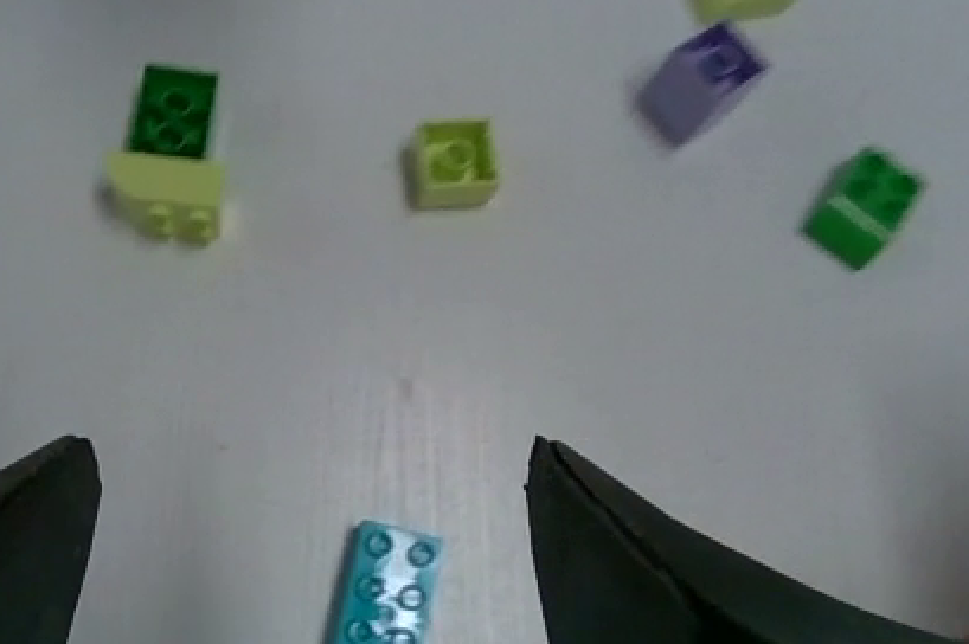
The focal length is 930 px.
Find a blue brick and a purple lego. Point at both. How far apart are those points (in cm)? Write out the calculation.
Blue brick: at (387, 588), depth ≈ 34.2 cm
Purple lego: at (704, 79), depth ≈ 39.7 cm
Difference in the image plane ≈ 24.7 cm
Depth difference = 39.7 - 34.2 = 5.5 cm
Distance = sqrt(difference in the image plane^2 + depth difference^2) = sqrt(24.7^2 + 5.5^2) = 25.3 cm
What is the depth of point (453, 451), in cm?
37.8
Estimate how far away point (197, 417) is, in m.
0.371
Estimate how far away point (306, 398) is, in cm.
37.8
